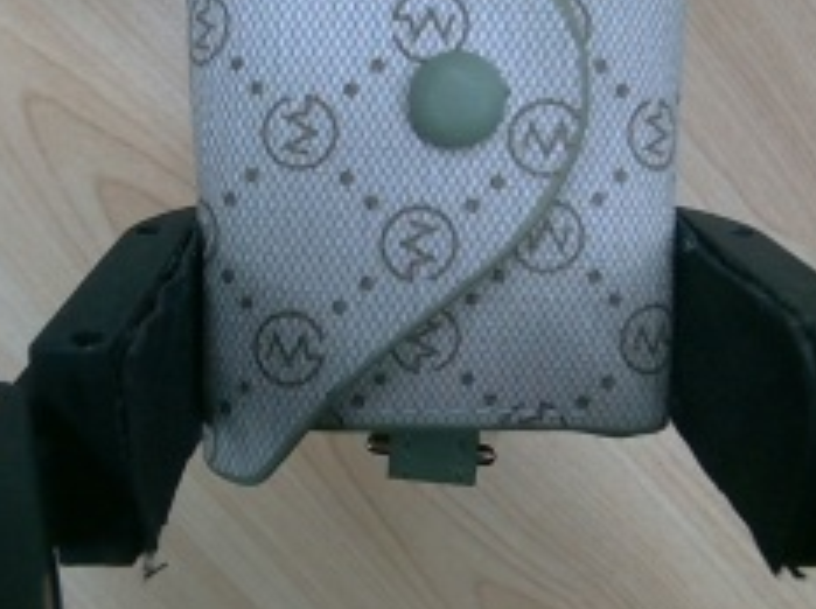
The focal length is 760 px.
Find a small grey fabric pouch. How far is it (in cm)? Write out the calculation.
Location: (436, 120)
Edge pixels: (197, 136), (674, 136)
Size in pixels = 674 − 197 = 477 px
Actual size ≈ 5.3 cm
Distance = focal length × actual size ÷ size in pixels = 760 × 5.3 ÷ 477 = 8.4 cm
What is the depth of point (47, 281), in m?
0.20
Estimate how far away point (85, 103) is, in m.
0.20
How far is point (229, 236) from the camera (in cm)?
8.5
